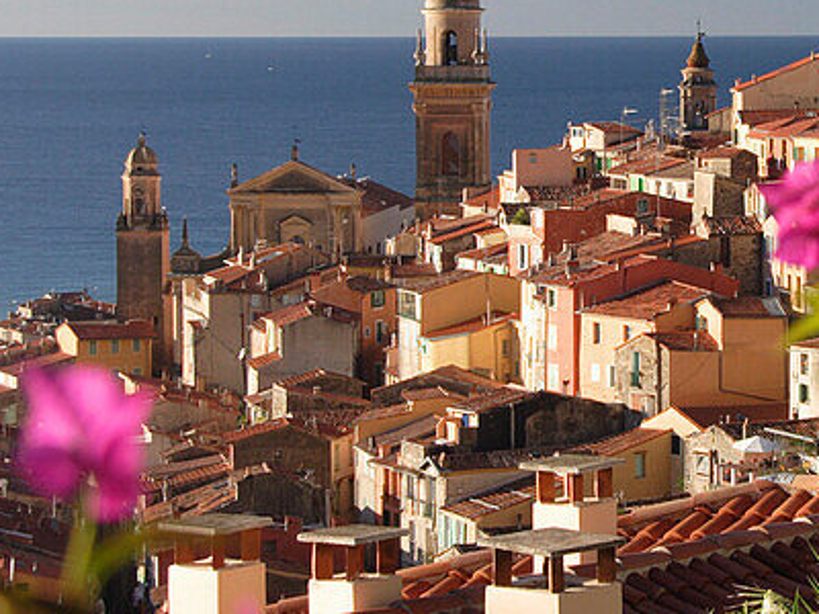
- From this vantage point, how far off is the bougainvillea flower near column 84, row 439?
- 72.1 centimeters
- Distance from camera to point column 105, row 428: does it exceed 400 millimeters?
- Yep
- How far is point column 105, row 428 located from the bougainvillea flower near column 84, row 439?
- 0.6 centimeters
